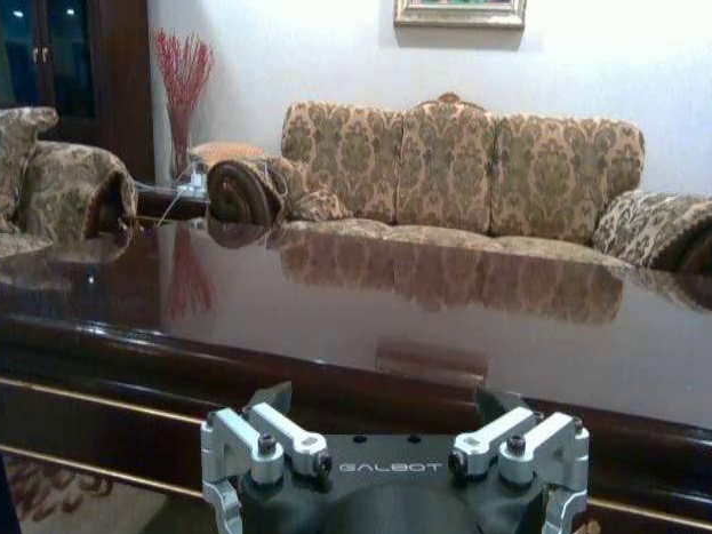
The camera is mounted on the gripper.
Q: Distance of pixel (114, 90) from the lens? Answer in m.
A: 2.53m
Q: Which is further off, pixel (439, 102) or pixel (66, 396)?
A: pixel (439, 102)
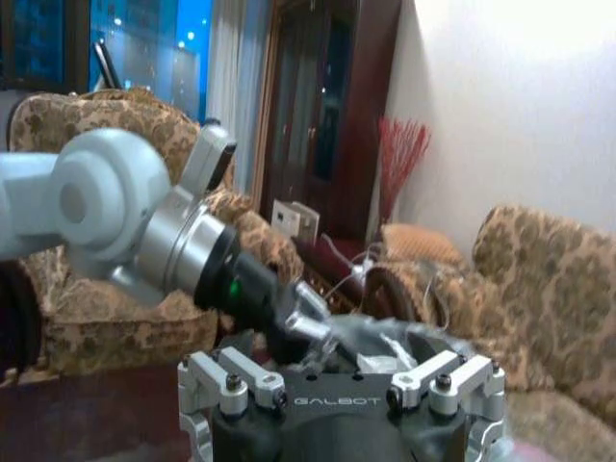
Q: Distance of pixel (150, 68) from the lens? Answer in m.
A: 3.26m
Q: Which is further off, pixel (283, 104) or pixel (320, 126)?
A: pixel (283, 104)
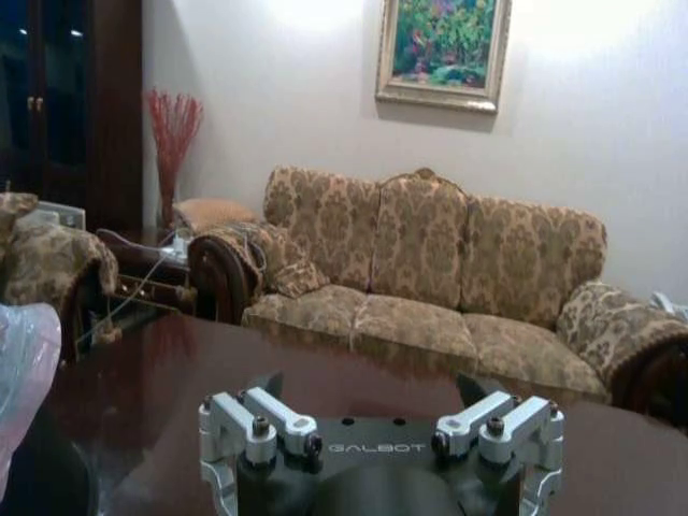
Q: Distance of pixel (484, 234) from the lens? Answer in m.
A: 2.07m
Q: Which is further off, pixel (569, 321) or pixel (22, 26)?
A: pixel (22, 26)
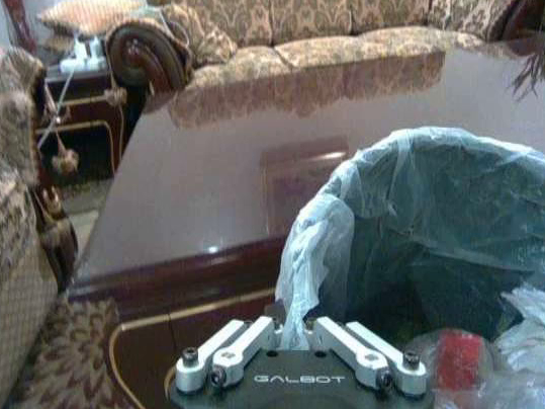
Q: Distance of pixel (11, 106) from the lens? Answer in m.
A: 1.02m
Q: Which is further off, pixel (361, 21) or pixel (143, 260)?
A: pixel (361, 21)
